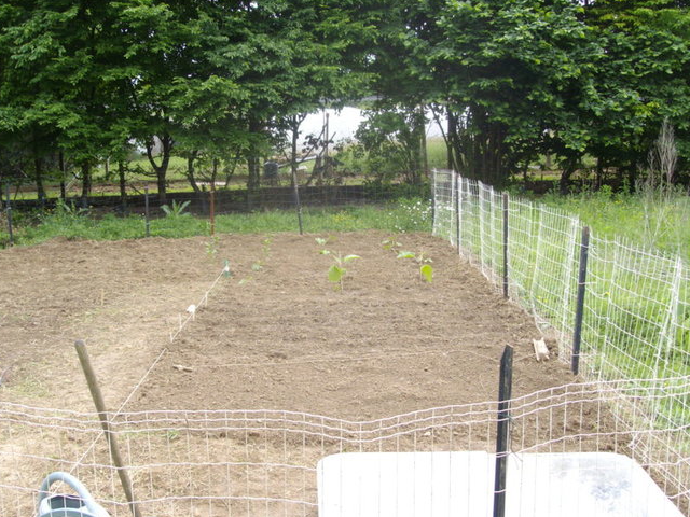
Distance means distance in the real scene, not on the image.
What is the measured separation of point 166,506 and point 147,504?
0.33ft

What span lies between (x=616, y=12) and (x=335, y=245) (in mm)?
7251

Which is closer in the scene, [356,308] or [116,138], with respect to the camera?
[356,308]

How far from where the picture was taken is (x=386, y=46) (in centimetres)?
1262

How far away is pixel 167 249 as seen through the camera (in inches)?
365

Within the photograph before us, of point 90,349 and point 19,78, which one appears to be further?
point 19,78

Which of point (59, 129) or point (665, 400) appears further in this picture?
point (59, 129)

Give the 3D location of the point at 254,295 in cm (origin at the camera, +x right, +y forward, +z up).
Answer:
(-93, 663, -38)

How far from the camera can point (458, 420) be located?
12.5 ft

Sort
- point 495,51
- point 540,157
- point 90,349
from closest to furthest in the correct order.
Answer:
1. point 90,349
2. point 495,51
3. point 540,157

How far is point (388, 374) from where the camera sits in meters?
4.47

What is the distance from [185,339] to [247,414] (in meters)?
1.58

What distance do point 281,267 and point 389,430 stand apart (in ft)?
14.6

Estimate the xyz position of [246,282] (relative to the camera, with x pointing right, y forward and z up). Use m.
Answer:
(-1.10, 7.20, -0.27)

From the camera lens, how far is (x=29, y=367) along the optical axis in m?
4.85

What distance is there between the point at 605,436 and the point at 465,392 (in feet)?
2.92

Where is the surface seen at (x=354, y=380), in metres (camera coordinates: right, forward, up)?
(0.06, 4.37, -0.83)

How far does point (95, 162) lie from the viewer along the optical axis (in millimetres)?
11953

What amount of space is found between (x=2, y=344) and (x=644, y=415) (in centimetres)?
490

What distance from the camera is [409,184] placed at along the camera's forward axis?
13.4m

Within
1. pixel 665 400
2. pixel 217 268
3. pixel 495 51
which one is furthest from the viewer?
pixel 495 51

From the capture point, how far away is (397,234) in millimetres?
10287

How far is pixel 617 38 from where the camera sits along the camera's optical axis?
1128 centimetres
